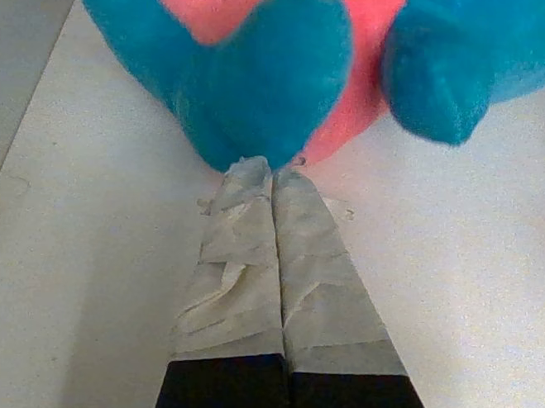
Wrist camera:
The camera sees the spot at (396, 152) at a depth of 21.6 centimeters.
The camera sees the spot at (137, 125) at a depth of 20.0 centimeters.
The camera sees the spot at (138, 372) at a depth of 15.6 centimeters.
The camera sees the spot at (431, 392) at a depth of 17.0 centimeters.
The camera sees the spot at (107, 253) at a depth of 17.2 centimeters.
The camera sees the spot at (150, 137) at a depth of 19.8 centimeters.
